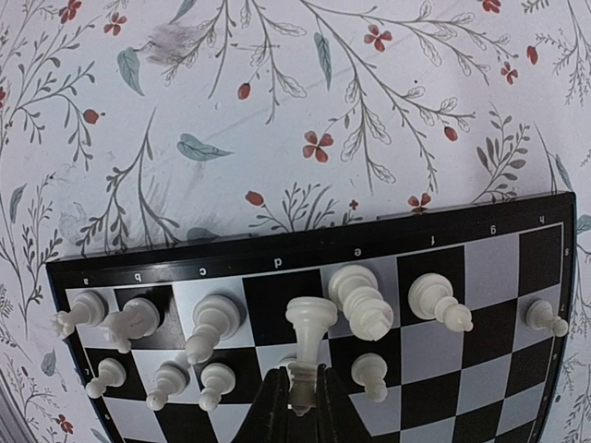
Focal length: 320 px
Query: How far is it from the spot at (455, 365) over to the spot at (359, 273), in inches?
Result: I get 2.8 inches.
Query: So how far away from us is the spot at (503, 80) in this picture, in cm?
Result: The camera is 13.0 centimetres from the spot at (503, 80).
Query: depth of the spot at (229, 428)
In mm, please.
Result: Estimated at 132 millimetres.
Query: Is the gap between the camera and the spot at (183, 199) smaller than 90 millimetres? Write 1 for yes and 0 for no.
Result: 0
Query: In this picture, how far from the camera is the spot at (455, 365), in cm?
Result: The depth is 12.7 centimetres.
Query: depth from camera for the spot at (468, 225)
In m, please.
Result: Roughly 0.121 metres.
